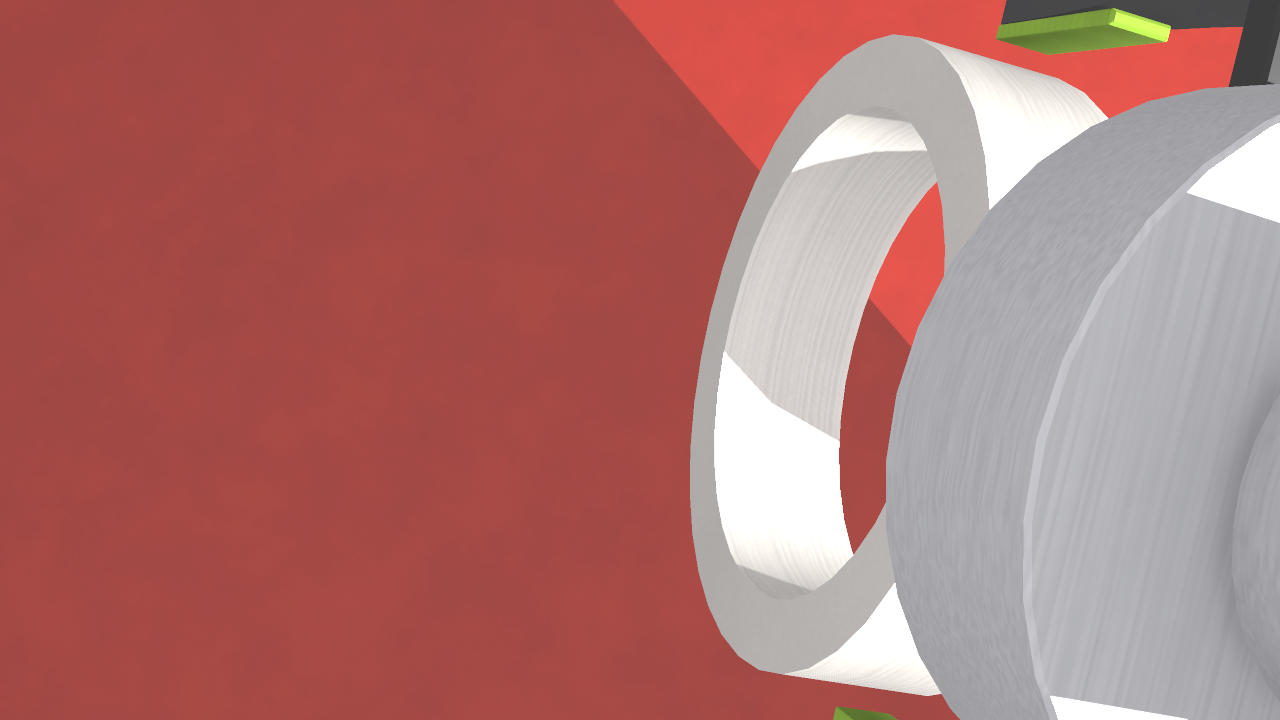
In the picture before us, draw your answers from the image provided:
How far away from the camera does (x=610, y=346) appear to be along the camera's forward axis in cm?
114.8

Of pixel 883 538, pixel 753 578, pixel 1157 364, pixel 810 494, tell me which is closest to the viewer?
pixel 1157 364

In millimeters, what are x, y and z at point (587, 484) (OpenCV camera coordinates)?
(-37, 87, 1129)

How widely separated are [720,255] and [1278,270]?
102.5 centimetres

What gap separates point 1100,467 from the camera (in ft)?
0.444

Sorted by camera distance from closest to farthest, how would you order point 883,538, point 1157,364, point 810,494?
point 1157,364, point 883,538, point 810,494

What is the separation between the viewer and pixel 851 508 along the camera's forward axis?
3.697ft

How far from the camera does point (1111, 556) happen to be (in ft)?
0.448

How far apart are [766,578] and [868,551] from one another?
0.042 metres

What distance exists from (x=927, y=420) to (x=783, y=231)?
0.129 m

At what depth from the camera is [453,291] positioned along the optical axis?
1.155 m

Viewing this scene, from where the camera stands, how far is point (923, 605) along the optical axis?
15.6 cm

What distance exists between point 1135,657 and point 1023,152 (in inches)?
3.57

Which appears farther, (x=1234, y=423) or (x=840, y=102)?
(x=840, y=102)

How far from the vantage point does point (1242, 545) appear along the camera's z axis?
5.32 inches

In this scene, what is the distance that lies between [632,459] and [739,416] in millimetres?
853

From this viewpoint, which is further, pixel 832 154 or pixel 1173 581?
pixel 832 154

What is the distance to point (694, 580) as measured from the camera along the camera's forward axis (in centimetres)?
111.7

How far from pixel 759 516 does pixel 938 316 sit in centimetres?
12.1

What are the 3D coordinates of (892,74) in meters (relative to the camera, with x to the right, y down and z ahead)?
(0.037, -0.042, 0.240)

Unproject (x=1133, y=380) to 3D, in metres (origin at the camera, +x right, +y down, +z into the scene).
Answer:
(0.041, 0.002, 0.135)

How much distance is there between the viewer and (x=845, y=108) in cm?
25.4

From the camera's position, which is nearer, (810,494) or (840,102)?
(840,102)
